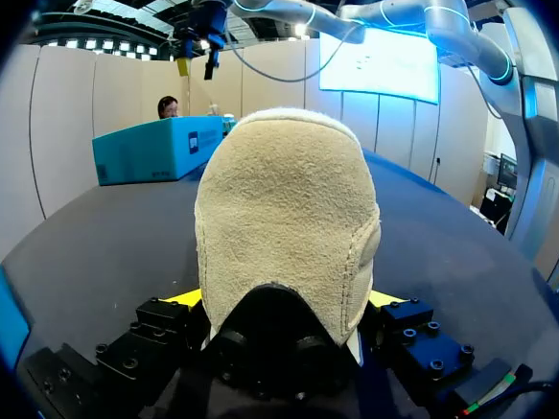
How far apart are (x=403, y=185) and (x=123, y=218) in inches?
21.97

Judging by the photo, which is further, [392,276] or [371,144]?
[371,144]

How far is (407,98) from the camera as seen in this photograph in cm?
122.3

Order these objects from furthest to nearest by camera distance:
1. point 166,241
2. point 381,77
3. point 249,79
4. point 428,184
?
point 249,79 → point 381,77 → point 428,184 → point 166,241

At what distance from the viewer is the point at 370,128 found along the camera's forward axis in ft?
6.23

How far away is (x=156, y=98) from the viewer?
6.578ft

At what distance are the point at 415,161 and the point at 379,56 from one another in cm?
130.0

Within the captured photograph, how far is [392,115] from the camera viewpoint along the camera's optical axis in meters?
1.73

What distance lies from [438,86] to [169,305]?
1.87 meters

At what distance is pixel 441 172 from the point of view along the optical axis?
1822mm

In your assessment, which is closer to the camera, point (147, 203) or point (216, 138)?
point (147, 203)

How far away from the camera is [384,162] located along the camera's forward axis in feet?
2.11

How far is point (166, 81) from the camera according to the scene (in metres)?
2.02

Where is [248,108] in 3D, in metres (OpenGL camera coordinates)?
(-0.384, 1.239, -2.264)

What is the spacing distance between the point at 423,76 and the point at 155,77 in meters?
2.92

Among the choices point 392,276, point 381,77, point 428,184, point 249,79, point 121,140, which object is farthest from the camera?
point 249,79

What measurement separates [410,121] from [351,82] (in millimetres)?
826

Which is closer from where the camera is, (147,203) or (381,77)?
(147,203)

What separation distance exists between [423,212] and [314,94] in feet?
6.93

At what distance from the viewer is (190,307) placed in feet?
0.25

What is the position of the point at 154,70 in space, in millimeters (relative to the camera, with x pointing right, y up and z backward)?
(-1614, 1786, -1772)

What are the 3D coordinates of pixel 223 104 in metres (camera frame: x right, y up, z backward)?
(-0.731, 1.360, -2.325)

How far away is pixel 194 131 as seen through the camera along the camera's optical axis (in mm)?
468
